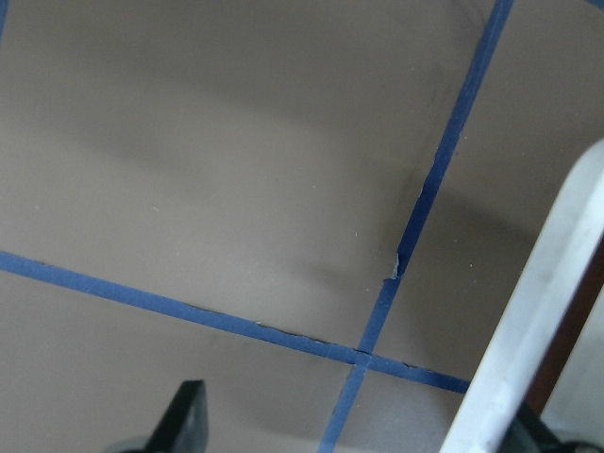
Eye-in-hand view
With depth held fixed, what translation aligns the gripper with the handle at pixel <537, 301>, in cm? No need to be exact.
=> 7 centimeters right, 3 centimeters up
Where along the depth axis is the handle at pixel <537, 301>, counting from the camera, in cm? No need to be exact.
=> Roughly 15 centimeters
